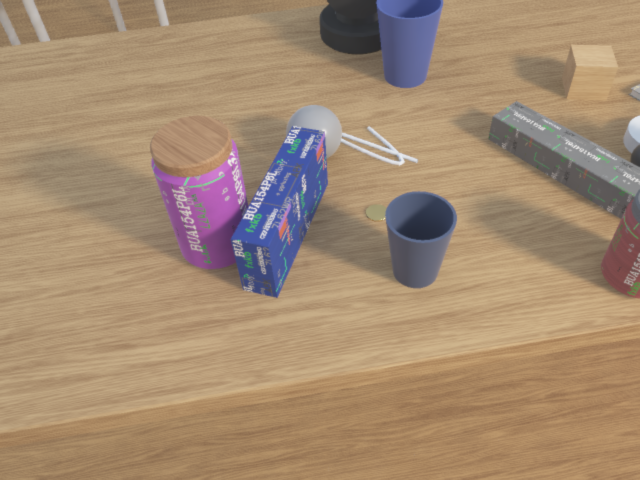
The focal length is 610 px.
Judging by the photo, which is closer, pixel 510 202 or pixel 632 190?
pixel 632 190

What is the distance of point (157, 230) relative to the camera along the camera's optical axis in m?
0.691

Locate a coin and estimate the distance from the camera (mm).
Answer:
[376,212], 689 mm

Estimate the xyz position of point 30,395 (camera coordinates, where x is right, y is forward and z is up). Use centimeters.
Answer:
(-26.7, 56.1, -14.3)

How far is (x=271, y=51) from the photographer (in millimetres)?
927

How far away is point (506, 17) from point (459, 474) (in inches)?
32.83

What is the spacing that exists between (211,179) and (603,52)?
1.823 ft

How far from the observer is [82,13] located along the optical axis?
248.2 centimetres

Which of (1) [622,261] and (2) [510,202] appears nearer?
(1) [622,261]

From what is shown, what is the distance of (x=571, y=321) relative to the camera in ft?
1.911

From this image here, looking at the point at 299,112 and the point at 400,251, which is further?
the point at 299,112

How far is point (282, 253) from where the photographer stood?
0.605 meters

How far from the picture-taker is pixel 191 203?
1.865 feet

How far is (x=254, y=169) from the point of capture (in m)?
0.751

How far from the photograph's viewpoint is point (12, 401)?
1.830 ft

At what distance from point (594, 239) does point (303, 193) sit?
314mm

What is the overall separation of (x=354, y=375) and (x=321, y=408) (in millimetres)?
757

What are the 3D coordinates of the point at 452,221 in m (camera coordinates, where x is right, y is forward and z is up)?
(0.124, 0.572, 0.017)
